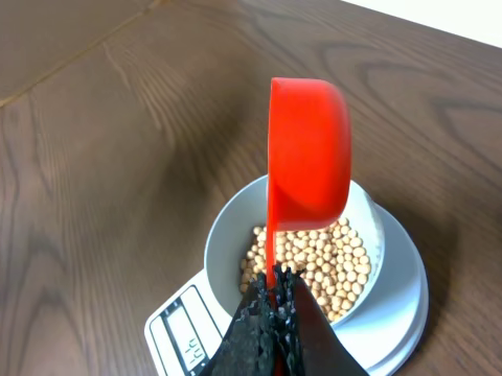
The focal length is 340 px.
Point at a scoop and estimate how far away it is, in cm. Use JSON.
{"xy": [309, 120], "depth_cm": 11.3}
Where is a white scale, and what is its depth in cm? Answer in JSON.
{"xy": [188, 324], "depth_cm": 28.2}
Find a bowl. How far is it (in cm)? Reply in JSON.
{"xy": [242, 215], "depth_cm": 26.2}
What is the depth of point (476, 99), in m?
0.341
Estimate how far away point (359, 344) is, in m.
0.215
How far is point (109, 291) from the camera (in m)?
0.354
